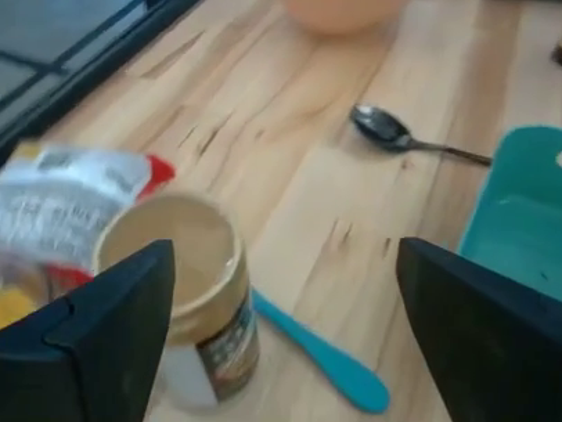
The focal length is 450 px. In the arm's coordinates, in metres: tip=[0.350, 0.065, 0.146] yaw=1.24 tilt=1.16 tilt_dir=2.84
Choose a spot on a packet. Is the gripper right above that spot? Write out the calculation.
Packet: at (62, 186)
Going straight down, the gripper lands: below the picture
Offset right in the picture ≈ -0.140 m
Offset up in the picture ≈ 0.141 m
Picture right, in the arm's axes = (cos(yaw), sin(yaw)) = (cos(1.24), sin(1.24)) = (0.325, 0.946)
Picture up, in the arm's axes = (-sin(yaw), cos(yaw)) = (-0.946, 0.325)
Move = offset right × picture right + offset up × picture up = -0.140 × (0.325, 0.946) + 0.141 × (-0.946, 0.325) = (-0.179, -0.087) m
Goal = tip + move = (0.350, 0.065) + (-0.179, -0.087) = (0.171, -0.022) m
Length of the move = √((-0.179)² + (-0.087)²) = 0.199 m
Lined up (within 0.02 m)? 0.199 ≥ 0.02, so no
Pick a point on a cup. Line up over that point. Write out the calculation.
Cup: at (211, 352)
Going straight down, the gripper lands: below the picture
Offset right in the picture ≈ -0.034 m
Offset up in the picture ≈ 0.018 m
Picture right, in the arm's axes = (cos(yaw), sin(yaw)) = (cos(1.24), sin(1.24)) = (0.325, 0.946)
Picture up, in the arm's axes = (-sin(yaw), cos(yaw)) = (-0.946, 0.325)
Move = offset right × picture right + offset up × picture up = -0.034 × (0.325, 0.946) + 0.018 × (-0.946, 0.325) = (-0.028, -0.026) m
Goal = tip + move = (0.350, 0.065) + (-0.028, -0.026) = (0.322, 0.039) m
Length of the move = √((-0.028)² + (-0.026)²) = 0.038 m
Already lined up (within 0.02 m)? 0.038 ≥ 0.02, so no
